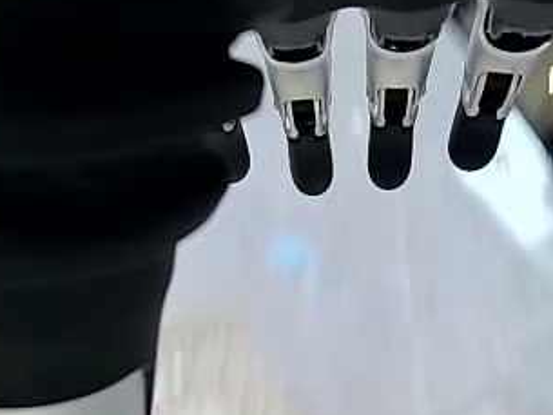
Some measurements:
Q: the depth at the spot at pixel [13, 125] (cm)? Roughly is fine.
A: 5cm
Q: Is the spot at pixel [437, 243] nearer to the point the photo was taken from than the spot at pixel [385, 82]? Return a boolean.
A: false
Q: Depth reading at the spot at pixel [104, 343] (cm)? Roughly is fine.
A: 7cm
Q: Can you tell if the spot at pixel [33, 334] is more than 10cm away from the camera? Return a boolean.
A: false
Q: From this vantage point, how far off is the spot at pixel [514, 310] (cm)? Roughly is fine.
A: 49cm
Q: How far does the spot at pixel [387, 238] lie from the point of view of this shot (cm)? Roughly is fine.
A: 53cm
